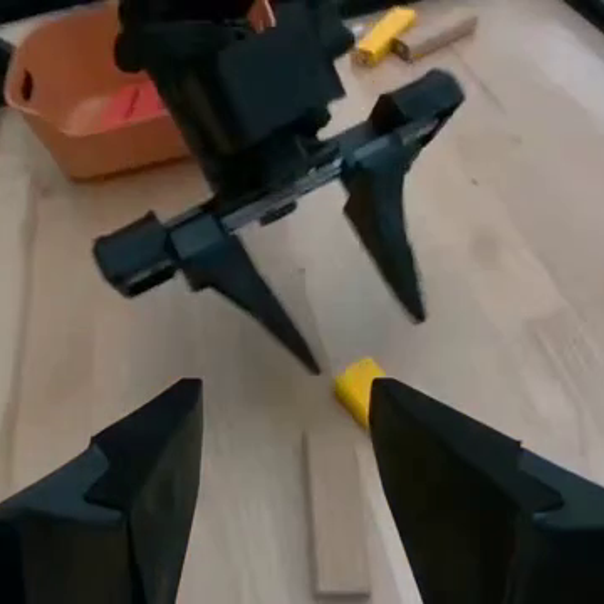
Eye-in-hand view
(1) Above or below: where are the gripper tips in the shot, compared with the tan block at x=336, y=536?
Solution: above
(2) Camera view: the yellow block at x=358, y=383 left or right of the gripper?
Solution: right
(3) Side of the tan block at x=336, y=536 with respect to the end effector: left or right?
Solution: right
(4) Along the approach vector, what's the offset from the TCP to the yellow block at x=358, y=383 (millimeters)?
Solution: 153 mm
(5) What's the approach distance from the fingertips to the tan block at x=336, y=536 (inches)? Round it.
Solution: 4 in
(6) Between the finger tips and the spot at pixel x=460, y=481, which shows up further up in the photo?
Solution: the finger tips
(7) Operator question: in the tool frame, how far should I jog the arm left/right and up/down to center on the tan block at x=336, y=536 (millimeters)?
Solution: 31 mm right, 125 mm down
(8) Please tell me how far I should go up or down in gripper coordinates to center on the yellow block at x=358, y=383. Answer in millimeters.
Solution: 80 mm down
